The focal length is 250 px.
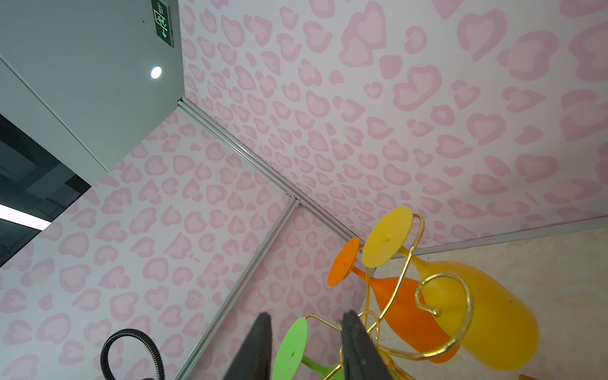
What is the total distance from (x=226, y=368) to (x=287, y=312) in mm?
233

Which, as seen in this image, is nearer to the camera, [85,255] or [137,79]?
[85,255]

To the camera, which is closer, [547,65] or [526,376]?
[547,65]

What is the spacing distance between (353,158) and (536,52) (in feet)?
1.330

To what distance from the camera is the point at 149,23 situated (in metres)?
1.917

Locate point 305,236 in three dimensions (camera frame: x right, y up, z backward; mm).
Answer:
(7, -169, -961)

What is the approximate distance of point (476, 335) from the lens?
252mm

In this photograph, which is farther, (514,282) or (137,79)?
(137,79)

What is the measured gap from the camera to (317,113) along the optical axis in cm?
64.2

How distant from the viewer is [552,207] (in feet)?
1.555

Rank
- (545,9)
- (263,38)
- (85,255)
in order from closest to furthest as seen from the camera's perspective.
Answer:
(545,9), (263,38), (85,255)

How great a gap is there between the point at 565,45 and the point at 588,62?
34 mm

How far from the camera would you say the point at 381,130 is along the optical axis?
1.857 ft

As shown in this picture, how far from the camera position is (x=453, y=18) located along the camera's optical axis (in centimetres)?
35.6

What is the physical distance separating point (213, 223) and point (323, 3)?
69.5cm

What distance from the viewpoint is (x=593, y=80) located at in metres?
0.321

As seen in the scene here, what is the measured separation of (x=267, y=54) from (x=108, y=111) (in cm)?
222.6

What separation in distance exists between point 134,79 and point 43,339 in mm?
2094

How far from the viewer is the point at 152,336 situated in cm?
72.1

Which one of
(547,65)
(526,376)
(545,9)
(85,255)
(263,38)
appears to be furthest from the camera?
(85,255)

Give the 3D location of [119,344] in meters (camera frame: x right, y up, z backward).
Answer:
(-0.510, -0.398, -0.692)

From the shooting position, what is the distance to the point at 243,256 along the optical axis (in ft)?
2.835

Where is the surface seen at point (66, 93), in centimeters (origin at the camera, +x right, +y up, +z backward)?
(-166.2, 63.7, -171.9)
